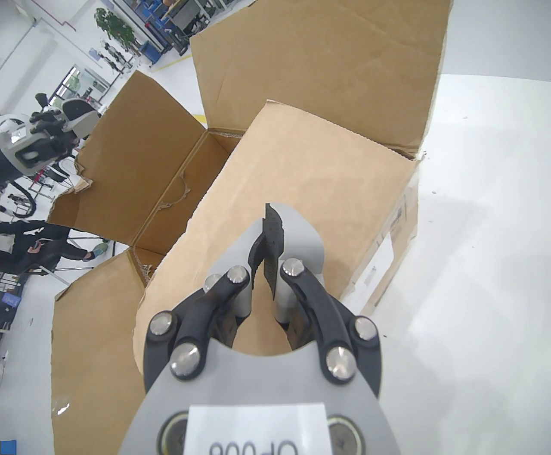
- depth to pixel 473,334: 19.3 centimetres
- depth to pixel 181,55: 425.6 centimetres
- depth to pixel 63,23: 412.8 centimetres
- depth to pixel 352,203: 14.6 centimetres
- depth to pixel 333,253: 14.2 centimetres
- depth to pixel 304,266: 8.6 centimetres
